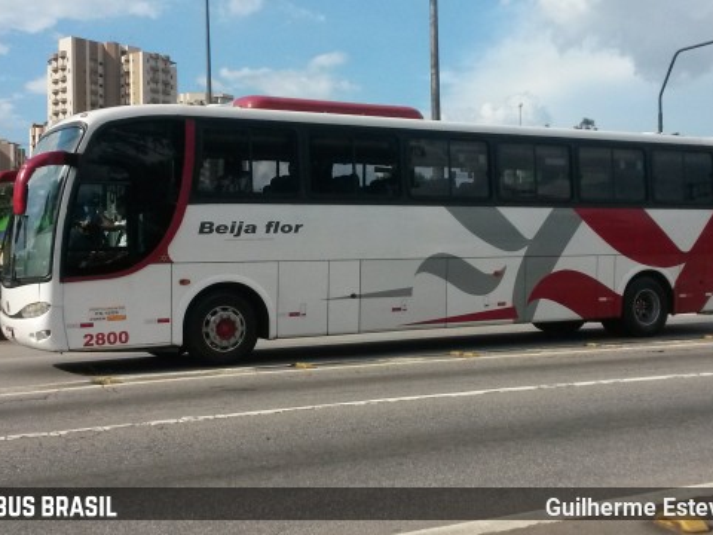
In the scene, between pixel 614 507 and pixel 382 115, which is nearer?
pixel 614 507

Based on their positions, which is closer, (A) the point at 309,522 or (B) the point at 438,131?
(A) the point at 309,522

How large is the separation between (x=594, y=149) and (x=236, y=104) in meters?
6.19

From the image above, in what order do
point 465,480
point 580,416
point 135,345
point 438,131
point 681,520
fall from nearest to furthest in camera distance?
point 681,520
point 465,480
point 580,416
point 135,345
point 438,131

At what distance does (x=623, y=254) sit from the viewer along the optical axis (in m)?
14.8

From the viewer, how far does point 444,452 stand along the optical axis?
21.9 ft

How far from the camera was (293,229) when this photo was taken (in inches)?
469

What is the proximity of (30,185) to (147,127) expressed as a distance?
170 cm

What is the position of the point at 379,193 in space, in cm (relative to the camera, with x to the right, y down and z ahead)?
(34, -109, 1261)

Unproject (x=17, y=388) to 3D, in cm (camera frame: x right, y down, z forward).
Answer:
(-392, 140, 992)

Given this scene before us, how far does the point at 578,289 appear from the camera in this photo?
14.4 meters

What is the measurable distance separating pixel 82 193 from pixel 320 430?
4.89 m

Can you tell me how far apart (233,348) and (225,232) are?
157 cm

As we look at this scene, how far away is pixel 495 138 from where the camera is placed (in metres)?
13.5

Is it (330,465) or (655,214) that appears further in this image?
(655,214)

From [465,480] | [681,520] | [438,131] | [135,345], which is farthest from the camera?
[438,131]

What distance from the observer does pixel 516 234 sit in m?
13.7

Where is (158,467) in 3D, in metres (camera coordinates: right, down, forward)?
(-1.45, 1.46, 6.26)

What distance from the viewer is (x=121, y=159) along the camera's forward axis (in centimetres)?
1074

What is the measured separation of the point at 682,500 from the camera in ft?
17.3

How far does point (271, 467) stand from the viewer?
20.5 ft

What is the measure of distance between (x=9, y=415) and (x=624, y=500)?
5.78m

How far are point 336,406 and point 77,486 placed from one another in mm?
3182
